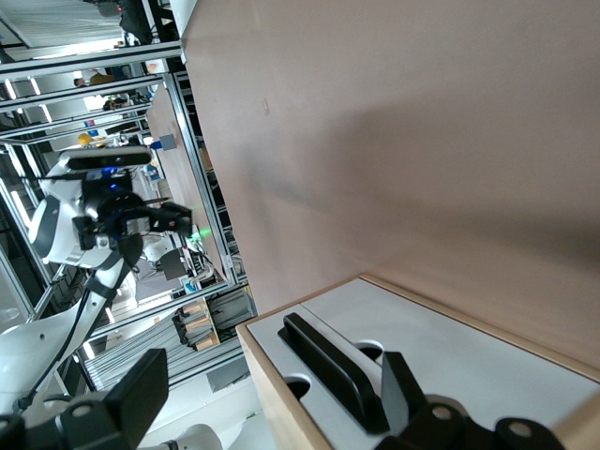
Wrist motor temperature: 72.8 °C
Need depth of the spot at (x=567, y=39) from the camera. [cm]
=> The spot at (x=567, y=39) lies at roughly 21.7 cm from the camera.
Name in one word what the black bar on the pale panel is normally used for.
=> Gripping
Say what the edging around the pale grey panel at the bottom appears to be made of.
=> It appears to be made of wood.
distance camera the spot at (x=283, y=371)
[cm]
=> In this image, the depth of the spot at (x=283, y=371) is roughly 35.5 cm.
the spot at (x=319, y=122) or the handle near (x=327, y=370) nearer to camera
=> In the depth comparison of the spot at (x=319, y=122) and the handle near (x=327, y=370), the closer one is the handle near (x=327, y=370).
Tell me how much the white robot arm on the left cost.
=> Can't tell from the photo.
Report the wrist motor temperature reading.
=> 72.8 °C
